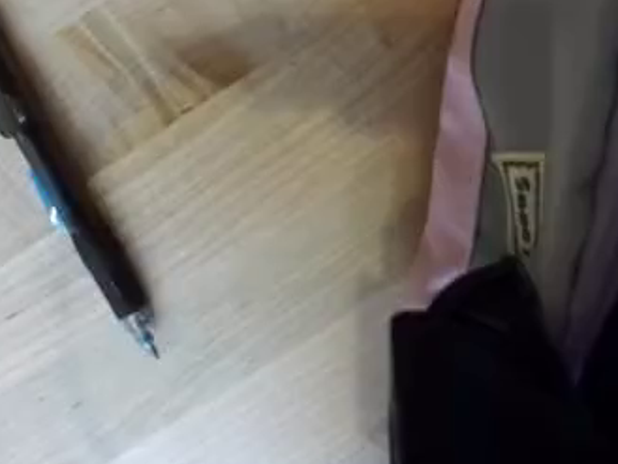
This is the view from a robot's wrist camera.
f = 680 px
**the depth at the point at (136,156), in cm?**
Roughly 25 cm

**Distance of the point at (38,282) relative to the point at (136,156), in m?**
Roughly 0.06 m

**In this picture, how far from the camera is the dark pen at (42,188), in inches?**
Roughly 10 in

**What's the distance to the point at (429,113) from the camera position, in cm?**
Roughly 24 cm

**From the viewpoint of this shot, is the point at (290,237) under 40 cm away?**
Yes

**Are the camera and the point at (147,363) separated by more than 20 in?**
No

